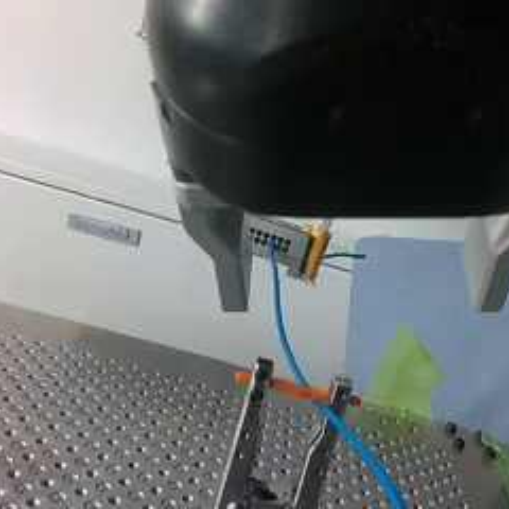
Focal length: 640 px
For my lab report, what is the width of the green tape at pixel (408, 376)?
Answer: approximately 66 mm
